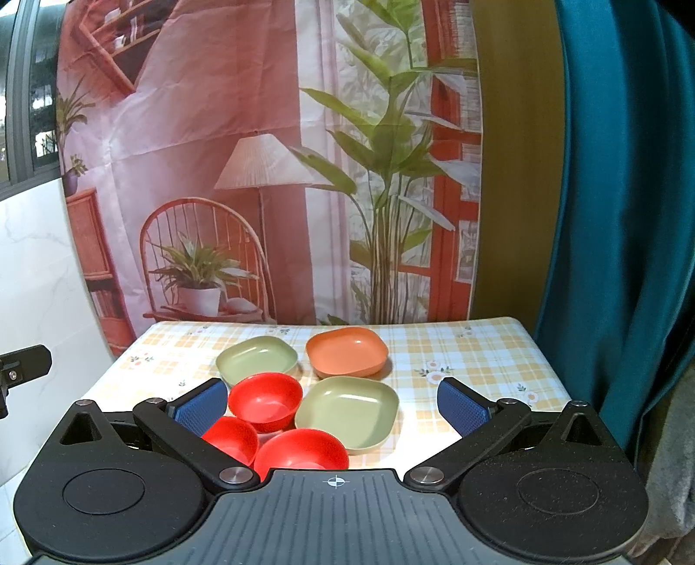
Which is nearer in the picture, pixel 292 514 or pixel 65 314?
pixel 292 514

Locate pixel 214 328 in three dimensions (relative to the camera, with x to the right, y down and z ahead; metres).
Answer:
(-0.292, 0.061, 0.756)

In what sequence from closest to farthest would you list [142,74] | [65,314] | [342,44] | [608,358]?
[608,358]
[342,44]
[142,74]
[65,314]

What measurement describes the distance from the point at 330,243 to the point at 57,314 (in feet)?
3.51

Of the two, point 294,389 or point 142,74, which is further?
point 142,74

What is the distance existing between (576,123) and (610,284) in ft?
1.37

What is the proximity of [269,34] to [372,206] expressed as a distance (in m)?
0.47

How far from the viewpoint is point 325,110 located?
59.7 centimetres

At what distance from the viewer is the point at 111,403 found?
1.673ft

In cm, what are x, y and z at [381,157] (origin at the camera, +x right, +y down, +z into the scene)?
(10.0, -30.6, 63.0)

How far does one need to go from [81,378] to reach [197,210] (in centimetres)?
93.3

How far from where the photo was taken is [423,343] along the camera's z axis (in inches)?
25.70

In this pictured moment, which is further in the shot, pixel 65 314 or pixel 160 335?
pixel 65 314

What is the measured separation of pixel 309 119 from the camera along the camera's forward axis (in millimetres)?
610

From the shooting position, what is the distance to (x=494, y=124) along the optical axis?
0.58m

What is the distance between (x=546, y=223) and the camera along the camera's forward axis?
680mm

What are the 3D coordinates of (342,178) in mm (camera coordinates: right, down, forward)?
(18, -268, 663)

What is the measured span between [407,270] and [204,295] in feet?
1.77

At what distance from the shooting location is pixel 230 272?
0.81m

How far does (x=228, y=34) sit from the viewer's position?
0.53 m

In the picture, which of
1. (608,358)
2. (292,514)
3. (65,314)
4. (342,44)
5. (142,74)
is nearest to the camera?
(292,514)

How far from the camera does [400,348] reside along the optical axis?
2.120 feet

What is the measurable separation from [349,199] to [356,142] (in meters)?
0.13
